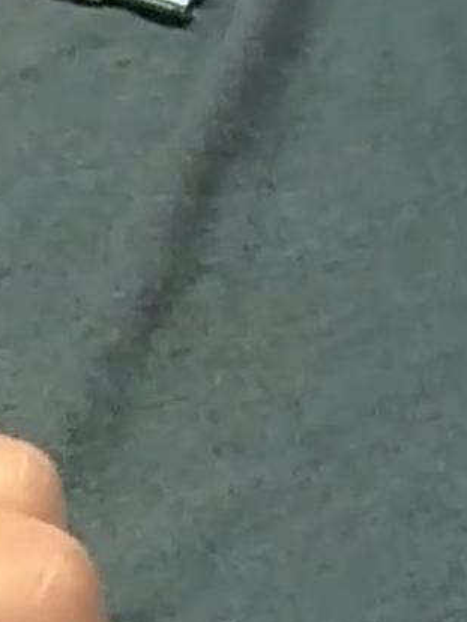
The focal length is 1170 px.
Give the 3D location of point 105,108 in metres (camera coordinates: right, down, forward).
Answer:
(-0.025, -0.040, 0.232)

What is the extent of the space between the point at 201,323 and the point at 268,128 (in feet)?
0.15

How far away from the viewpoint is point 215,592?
17.1 cm

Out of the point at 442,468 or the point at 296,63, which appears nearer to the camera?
the point at 442,468

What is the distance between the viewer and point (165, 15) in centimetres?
24.7

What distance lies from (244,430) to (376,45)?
9.9cm

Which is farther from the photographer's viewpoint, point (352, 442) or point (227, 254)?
point (227, 254)

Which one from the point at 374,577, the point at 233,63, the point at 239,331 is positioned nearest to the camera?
the point at 374,577

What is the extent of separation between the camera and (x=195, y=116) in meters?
0.22

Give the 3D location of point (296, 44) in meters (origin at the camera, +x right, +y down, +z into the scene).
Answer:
(0.013, -0.054, 0.238)

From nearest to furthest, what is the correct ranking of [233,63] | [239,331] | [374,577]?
[374,577] < [239,331] < [233,63]

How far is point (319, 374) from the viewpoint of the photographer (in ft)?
0.63

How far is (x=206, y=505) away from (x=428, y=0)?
131 mm

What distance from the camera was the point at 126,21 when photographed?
0.25 metres

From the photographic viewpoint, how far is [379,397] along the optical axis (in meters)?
0.19

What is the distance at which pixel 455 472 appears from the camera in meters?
0.18

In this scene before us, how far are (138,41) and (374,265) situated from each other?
0.243 ft

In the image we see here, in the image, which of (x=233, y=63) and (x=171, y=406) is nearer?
(x=171, y=406)

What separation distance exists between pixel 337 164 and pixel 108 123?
0.04 m

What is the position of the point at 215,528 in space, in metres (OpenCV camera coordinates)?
(-0.003, 0.033, 0.176)

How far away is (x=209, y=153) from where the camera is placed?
0.21 metres

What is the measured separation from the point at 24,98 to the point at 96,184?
0.03 metres

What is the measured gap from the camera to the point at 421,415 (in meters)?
0.19
